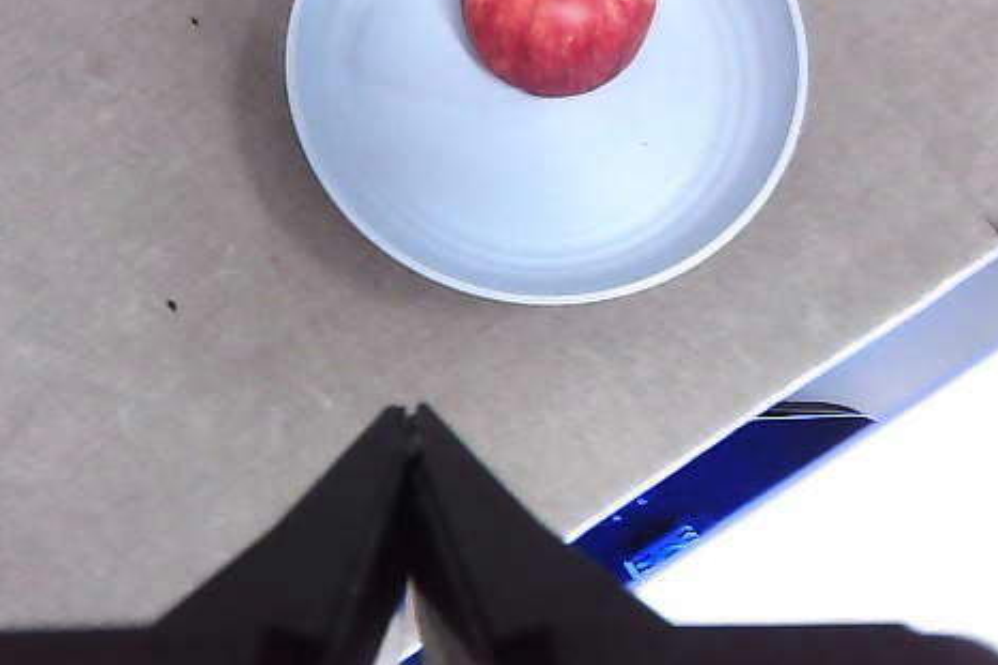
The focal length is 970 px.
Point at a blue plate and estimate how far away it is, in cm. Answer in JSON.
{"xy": [434, 135], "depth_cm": 38.5}
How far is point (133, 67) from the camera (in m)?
0.403
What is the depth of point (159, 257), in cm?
38.2
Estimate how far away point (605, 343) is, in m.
0.365
